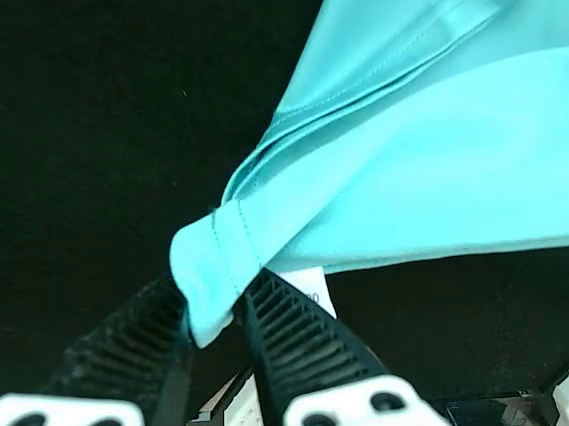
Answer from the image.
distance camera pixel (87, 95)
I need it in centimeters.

19.9 cm, roughly.

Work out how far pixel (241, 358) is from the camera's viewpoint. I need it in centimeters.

The camera is 25.9 cm from pixel (241, 358).

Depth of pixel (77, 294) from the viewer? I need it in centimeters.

That's 24.1 cm.

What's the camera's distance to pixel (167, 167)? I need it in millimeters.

Close to 213 mm.

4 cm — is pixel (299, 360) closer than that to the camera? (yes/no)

No

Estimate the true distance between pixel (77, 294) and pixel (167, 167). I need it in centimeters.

My estimate is 9.1 cm.

